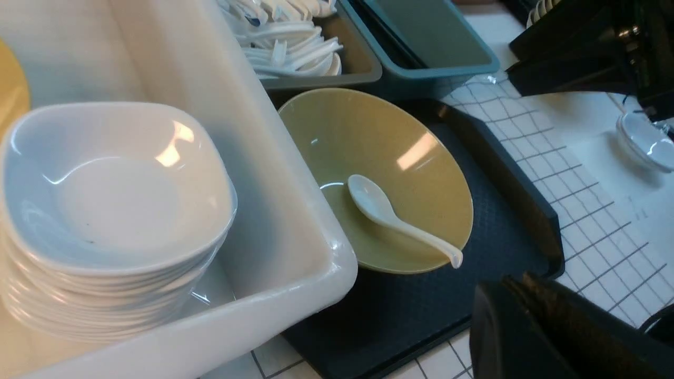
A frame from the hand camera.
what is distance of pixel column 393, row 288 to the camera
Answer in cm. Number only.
48.5
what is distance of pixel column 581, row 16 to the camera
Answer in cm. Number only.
27.6
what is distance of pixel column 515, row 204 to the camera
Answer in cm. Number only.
63.9
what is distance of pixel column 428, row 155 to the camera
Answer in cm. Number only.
53.2
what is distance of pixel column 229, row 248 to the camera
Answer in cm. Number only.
39.9
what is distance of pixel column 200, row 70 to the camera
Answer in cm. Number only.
39.7
